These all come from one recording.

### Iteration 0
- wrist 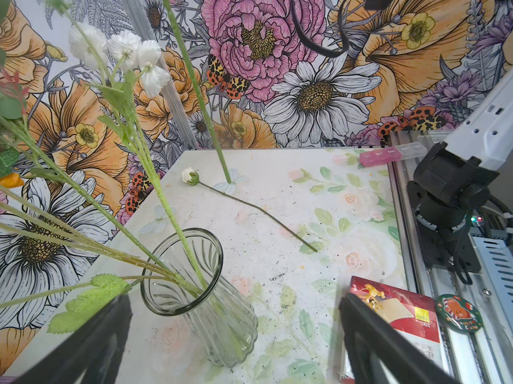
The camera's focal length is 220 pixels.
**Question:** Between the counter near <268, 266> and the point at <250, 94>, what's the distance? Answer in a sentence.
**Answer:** As the crow flies, the counter near <268, 266> to the point at <250, 94> is 20.8 inches.

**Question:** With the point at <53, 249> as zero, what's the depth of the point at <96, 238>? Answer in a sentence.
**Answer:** The depth gap between the point at <53, 249> and the farther point at <96, 238> is 3.9 inches.

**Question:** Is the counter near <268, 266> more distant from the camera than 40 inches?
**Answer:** No.

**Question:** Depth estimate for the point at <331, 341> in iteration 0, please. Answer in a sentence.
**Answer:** Looking through the camera, the point at <331, 341> in iteration 0 is about 14.1 inches away.

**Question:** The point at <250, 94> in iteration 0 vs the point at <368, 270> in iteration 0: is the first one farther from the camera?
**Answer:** Yes.


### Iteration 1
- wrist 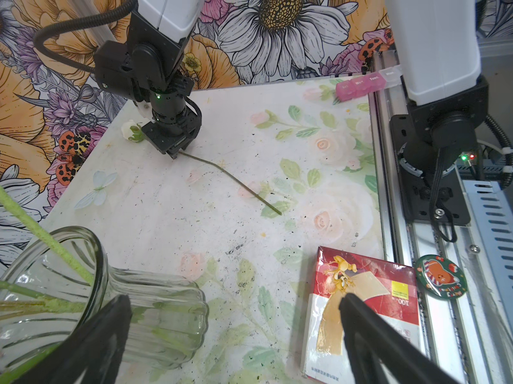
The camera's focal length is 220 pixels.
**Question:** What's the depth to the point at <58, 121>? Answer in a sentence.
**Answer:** The image puts the point at <58, 121> at a depth of 20.0 inches.


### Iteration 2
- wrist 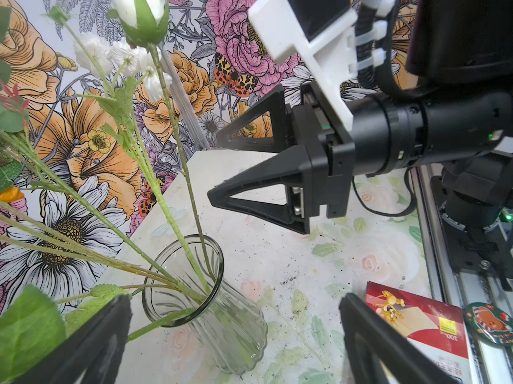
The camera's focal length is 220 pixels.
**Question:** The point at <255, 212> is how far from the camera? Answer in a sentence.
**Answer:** By my estimate, the point at <255, 212> is 6.9 inches from the camera.

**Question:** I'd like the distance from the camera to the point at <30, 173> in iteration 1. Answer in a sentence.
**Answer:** The point at <30, 173> in iteration 1 is at a depth of 18.1 inches.

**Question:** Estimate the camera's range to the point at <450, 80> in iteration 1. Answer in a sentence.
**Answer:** The distance from the camera to the point at <450, 80> in iteration 1 is 9.5 inches.

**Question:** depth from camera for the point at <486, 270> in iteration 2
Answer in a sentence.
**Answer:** The point at <486, 270> in iteration 2 has a depth from the camera of 14.2 inches.

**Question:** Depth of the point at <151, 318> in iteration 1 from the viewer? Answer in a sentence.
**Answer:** The camera depth at the point at <151, 318> in iteration 1 is 8.4 inches.

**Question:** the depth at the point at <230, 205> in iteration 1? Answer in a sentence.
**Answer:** From the lens, the point at <230, 205> in iteration 1 is about 15.9 inches away.

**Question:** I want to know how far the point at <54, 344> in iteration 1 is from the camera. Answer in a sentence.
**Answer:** From the lens, the point at <54, 344> in iteration 1 is about 6.1 inches away.

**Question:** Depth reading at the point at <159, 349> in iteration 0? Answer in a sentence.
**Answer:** The camera is separated from the point at <159, 349> in iteration 0 by 15.2 inches.

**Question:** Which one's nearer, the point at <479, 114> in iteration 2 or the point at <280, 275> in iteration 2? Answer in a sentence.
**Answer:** Between the point at <479, 114> in iteration 2 and the point at <280, 275> in iteration 2, the one that comes first in depth is the point at <479, 114> in iteration 2.

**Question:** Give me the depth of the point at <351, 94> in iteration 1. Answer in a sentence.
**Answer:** The camera is separated from the point at <351, 94> in iteration 1 by 18.6 inches.

